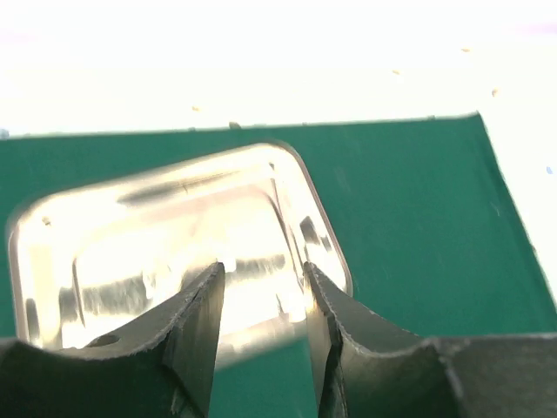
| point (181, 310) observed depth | 3.6 inches. |
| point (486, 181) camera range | 13.7 inches. |
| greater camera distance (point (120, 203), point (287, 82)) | Point (287, 82). |
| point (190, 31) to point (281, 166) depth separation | 1.9 inches. |
